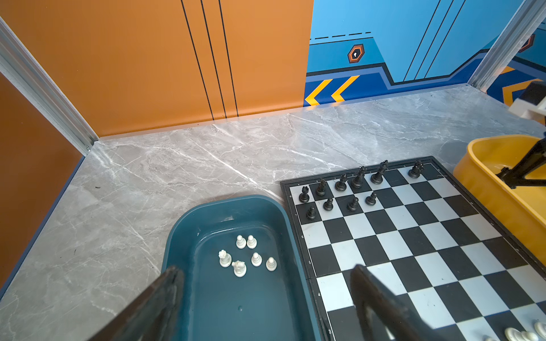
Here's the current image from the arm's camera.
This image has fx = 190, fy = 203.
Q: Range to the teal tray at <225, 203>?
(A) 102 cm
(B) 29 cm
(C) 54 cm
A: (B) 29 cm
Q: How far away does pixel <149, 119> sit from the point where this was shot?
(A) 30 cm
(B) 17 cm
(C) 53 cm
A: (C) 53 cm
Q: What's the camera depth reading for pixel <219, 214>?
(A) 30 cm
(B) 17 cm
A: (A) 30 cm
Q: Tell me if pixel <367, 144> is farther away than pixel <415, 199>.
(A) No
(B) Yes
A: (B) Yes
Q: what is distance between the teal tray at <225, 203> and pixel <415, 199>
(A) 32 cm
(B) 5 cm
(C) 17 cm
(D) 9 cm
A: (A) 32 cm
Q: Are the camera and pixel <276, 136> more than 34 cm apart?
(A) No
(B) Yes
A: (B) Yes
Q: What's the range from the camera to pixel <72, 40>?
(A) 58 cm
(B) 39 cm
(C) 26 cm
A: (B) 39 cm
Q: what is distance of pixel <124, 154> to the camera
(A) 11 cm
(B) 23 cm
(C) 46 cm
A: (C) 46 cm
